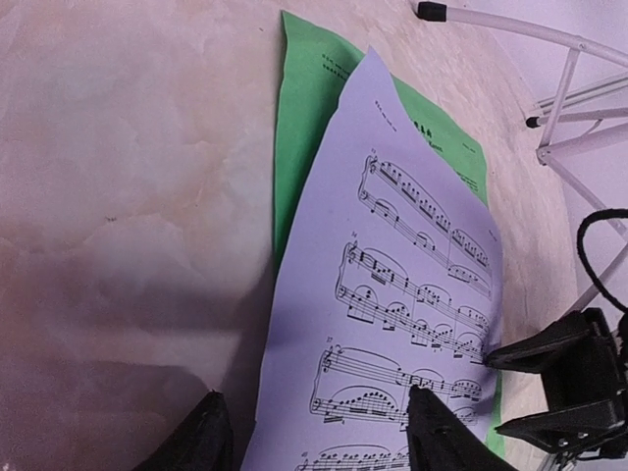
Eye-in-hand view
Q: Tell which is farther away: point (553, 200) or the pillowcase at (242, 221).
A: can't see any pillowcase
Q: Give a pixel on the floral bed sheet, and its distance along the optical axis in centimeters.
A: not in view
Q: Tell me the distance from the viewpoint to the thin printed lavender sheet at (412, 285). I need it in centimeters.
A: 17
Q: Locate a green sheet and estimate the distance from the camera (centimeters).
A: (309, 118), 14 cm
